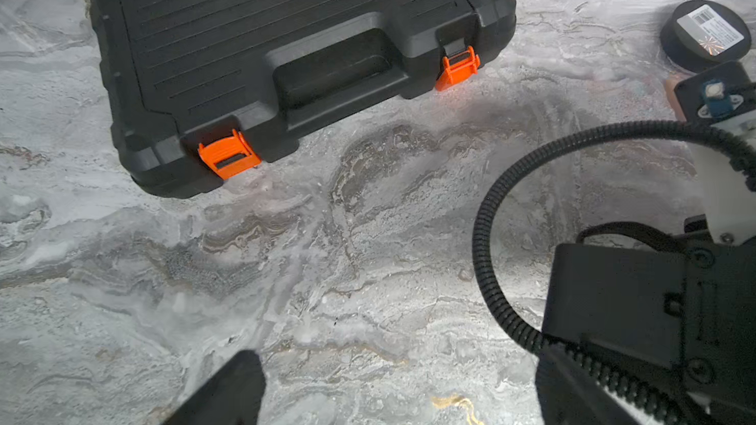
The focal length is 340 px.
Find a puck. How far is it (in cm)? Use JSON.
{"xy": [706, 37], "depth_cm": 36.8}
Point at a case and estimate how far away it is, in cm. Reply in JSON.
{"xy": [233, 65], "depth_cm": 28.4}
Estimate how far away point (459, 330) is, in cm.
28.3
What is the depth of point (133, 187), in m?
0.330
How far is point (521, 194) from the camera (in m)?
0.326
